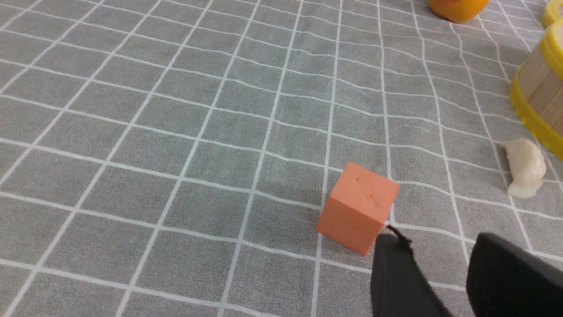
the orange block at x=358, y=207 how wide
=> 3.4 cm
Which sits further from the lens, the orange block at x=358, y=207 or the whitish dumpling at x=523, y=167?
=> the whitish dumpling
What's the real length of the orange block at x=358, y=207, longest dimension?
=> 4.8 cm
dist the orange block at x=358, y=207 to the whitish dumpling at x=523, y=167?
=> 16.7 cm
